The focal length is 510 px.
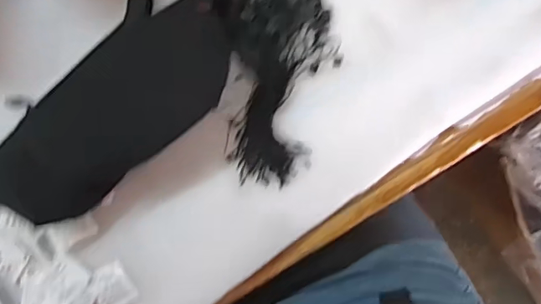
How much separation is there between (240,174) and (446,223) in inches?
33.47

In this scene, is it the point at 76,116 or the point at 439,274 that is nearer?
the point at 76,116

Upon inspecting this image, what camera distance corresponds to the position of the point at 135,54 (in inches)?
17.77

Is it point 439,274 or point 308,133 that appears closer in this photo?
point 308,133

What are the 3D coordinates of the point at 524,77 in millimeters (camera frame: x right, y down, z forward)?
(226, -67, 437)

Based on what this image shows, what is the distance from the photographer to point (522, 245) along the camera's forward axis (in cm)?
61.7

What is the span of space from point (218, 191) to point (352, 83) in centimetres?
15.5

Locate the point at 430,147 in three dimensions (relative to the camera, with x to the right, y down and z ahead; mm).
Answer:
(146, -4, 451)

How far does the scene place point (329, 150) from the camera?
458 millimetres

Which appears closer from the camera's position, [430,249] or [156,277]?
[156,277]

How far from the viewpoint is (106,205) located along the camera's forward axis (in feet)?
1.55

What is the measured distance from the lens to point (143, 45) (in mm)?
449

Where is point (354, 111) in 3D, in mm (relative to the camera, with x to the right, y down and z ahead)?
(77, -36, 457)

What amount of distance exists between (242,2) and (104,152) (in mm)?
176

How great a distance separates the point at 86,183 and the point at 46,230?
65 mm

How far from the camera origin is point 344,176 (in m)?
0.46

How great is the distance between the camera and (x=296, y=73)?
454mm

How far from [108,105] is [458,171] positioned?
89.1 centimetres

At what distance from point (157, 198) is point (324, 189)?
15.0 cm

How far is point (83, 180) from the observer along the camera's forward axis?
1.501ft

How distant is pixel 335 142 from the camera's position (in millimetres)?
458
